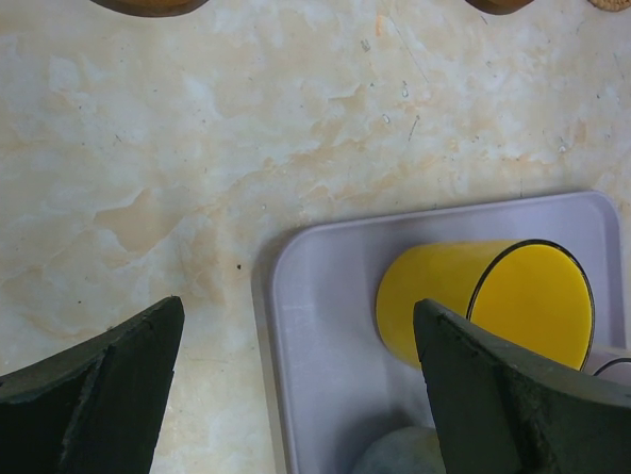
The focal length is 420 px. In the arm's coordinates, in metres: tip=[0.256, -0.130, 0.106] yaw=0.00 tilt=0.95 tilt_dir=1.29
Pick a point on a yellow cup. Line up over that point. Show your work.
Yellow cup: pixel (522, 290)
Spot straight below the gripper: (241, 295)
Gap right in the image ≈ 0.157 m
Gap up in the image ≈ 0.001 m
Image right, in the arm's axes = (cos(yaw), sin(yaw)) = (cos(0.00), sin(0.00)) = (1.000, 0.000)
Image up, in the arm's axes = (-sin(yaw), cos(yaw)) = (0.000, 1.000)
Move = gap right × image right + gap up × image up = 0.157 × (1.000, 0.000) + 0.001 × (0.000, 1.000) = (0.157, 0.001) m
Target = tip + move = (0.256, -0.130) + (0.157, 0.001) = (0.413, -0.129) m
Length of the move = √(0.157² + 0.001²) = 0.157 m
Lined up before moving (within 0.02 m)? 0.157 ≥ 0.02, so no
